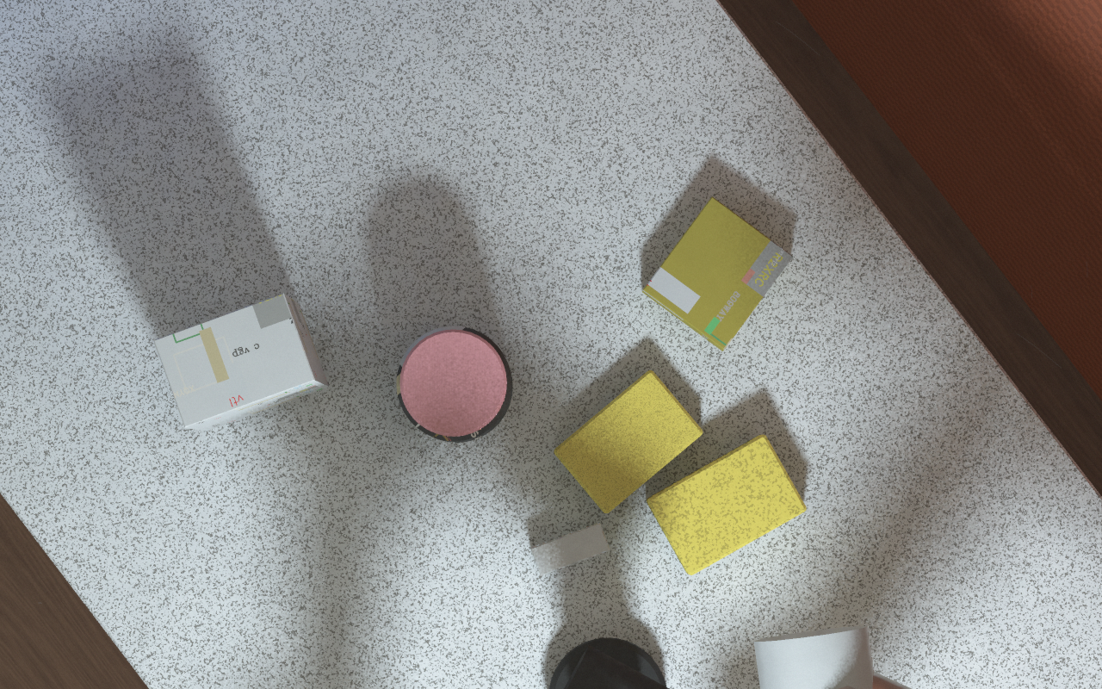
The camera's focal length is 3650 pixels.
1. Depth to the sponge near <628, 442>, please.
2.66 meters
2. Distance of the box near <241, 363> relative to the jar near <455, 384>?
0.16 meters
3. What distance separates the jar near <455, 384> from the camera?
2.58 meters
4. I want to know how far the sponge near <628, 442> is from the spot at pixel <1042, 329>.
0.99 meters
